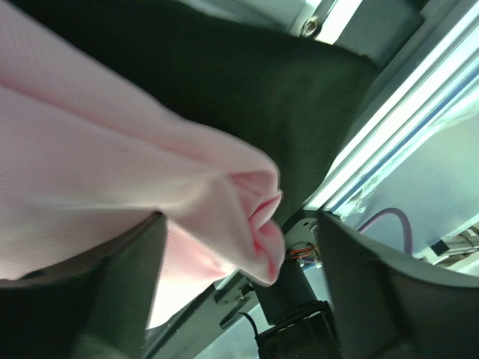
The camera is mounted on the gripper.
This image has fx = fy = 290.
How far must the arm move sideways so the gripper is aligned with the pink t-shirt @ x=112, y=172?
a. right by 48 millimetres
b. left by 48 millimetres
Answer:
b
